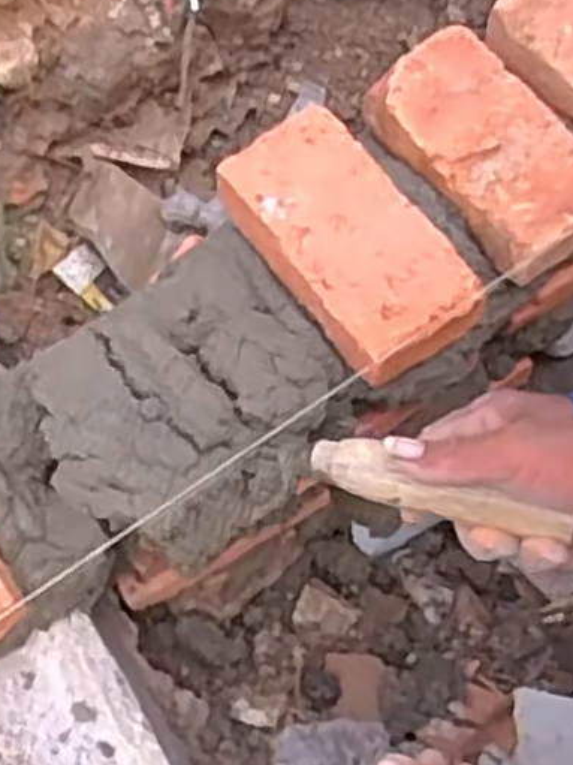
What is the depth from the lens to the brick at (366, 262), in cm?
59.3
